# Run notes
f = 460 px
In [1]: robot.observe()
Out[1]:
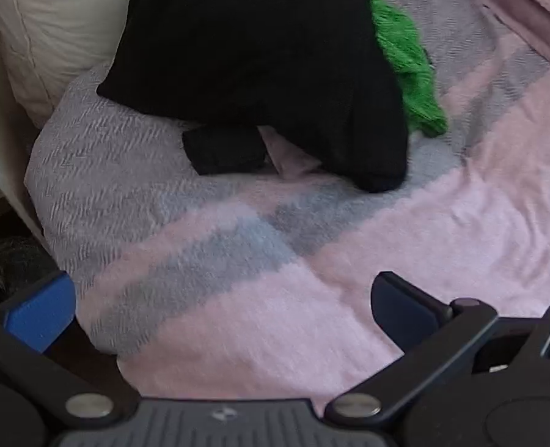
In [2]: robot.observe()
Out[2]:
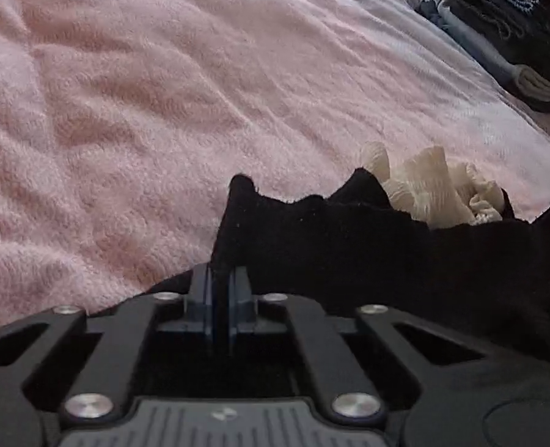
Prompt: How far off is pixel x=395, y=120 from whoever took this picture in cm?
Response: About 34.0 cm.

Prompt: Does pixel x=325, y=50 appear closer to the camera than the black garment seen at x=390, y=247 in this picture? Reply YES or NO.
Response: NO.

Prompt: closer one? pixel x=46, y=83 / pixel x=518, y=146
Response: Pixel x=46, y=83.

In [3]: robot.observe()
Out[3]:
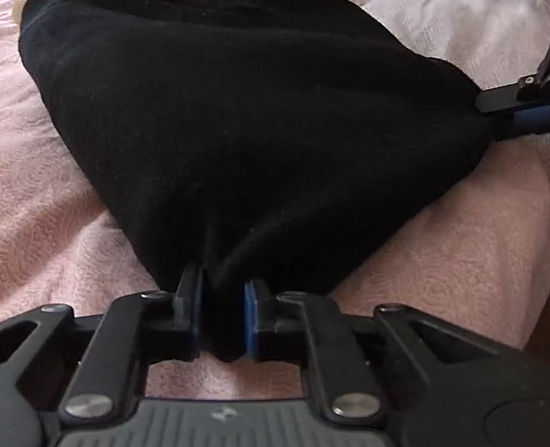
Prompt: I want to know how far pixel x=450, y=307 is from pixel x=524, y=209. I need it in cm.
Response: About 8.1 cm.

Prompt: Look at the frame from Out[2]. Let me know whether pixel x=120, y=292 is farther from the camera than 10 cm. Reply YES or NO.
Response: YES.

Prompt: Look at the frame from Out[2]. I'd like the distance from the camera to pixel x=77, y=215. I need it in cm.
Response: About 17.2 cm.

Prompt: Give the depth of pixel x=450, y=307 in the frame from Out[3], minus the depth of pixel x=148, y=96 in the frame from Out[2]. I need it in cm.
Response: -6.5 cm.

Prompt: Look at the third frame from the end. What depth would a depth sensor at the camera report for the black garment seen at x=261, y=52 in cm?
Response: About 44.3 cm.

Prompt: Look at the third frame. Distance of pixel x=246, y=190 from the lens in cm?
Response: About 16.8 cm.

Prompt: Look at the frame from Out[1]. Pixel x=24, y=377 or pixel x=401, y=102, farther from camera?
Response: Pixel x=401, y=102.

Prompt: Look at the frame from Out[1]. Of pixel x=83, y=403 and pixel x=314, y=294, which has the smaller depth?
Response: Pixel x=83, y=403.

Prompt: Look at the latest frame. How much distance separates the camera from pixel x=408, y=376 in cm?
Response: About 7.7 cm.

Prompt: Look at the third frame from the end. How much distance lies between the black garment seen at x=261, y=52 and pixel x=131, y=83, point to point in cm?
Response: About 15.4 cm.

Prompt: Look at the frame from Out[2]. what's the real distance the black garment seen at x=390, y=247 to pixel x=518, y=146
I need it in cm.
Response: About 32.0 cm.

